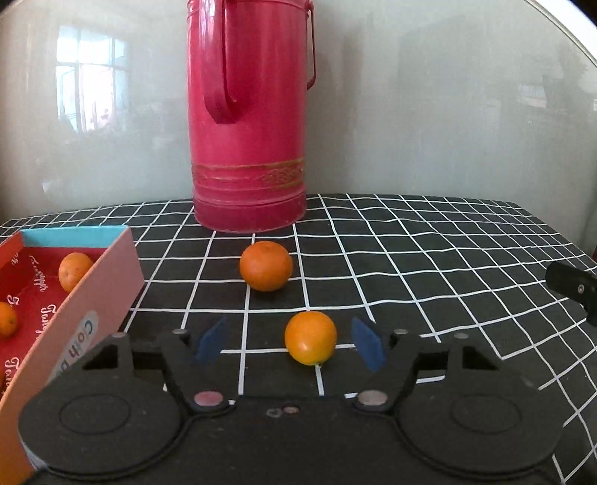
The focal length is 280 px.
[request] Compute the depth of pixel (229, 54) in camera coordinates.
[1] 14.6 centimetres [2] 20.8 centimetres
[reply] 2
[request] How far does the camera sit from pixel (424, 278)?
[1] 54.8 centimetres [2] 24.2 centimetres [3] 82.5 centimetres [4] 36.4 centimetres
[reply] 2
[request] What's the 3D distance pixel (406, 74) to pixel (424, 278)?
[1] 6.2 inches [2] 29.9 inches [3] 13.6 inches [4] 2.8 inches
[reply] 3
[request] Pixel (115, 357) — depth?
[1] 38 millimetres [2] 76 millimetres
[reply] 2
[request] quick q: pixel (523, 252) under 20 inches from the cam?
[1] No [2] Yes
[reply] 2
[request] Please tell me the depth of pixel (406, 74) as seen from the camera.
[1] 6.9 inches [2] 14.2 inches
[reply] 2
